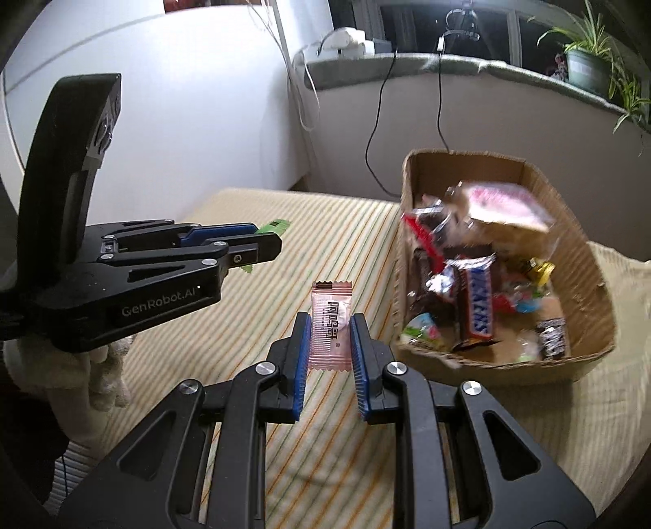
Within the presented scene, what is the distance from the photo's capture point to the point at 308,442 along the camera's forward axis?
13.4 cm

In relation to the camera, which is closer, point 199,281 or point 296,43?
point 199,281

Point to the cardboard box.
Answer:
[590,285]

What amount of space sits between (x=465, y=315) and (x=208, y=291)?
15.5 centimetres

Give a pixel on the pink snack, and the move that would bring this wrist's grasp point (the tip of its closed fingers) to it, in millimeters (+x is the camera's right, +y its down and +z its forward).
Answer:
[330,325], offset (0, -2, -5)

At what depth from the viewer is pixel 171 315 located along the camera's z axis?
79 millimetres

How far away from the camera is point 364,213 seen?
11.97 inches

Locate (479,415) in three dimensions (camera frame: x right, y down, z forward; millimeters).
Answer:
(44, 46, 52)

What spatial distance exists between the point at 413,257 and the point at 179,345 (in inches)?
9.39

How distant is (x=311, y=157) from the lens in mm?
680

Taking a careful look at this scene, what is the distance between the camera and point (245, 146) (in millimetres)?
496

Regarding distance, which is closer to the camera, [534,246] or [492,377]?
[492,377]

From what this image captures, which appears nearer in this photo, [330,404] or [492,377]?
[492,377]

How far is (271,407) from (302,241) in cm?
23.1

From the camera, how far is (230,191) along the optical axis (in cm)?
42.1

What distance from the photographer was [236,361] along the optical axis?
0.188 m

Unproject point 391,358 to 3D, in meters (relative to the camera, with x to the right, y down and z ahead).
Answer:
(0.024, 0.039, 0.088)

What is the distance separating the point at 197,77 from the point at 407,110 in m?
0.441

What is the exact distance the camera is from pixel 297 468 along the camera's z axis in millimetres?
120
